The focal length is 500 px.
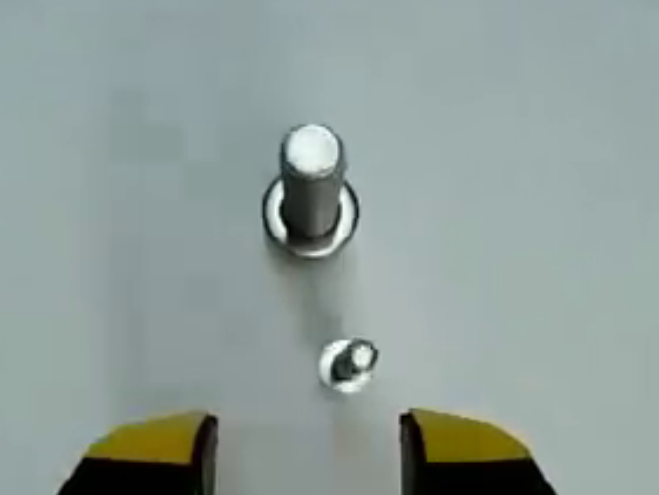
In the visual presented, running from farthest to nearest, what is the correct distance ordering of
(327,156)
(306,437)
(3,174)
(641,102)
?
(641,102), (3,174), (306,437), (327,156)

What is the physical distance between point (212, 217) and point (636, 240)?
20.4 centimetres

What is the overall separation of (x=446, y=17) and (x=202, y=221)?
168mm

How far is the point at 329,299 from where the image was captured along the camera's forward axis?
0.199 m

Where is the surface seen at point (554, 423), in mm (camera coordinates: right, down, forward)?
(97, 77, 188)

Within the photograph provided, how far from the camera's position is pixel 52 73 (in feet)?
0.727

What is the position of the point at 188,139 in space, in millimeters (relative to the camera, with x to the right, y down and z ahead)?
(-64, -49, 215)

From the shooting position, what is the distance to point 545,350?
19.7 centimetres

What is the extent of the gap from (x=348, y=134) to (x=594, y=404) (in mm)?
167

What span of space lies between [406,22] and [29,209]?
0.701 feet

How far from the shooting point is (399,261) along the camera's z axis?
204 mm

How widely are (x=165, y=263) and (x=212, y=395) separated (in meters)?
0.058

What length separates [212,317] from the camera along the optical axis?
0.636ft

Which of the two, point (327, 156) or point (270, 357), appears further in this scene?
point (270, 357)

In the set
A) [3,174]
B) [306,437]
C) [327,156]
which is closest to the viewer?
[327,156]

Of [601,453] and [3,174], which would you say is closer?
[601,453]

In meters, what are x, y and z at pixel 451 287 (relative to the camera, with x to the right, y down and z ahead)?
(0.051, 0.017, 0.202)

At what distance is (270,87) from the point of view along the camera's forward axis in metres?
0.224

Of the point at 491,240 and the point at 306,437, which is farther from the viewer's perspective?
the point at 491,240

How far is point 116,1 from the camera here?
0.777 ft

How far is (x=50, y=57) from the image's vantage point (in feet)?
0.738

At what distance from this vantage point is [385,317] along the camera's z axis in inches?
7.79

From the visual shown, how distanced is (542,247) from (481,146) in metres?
0.055
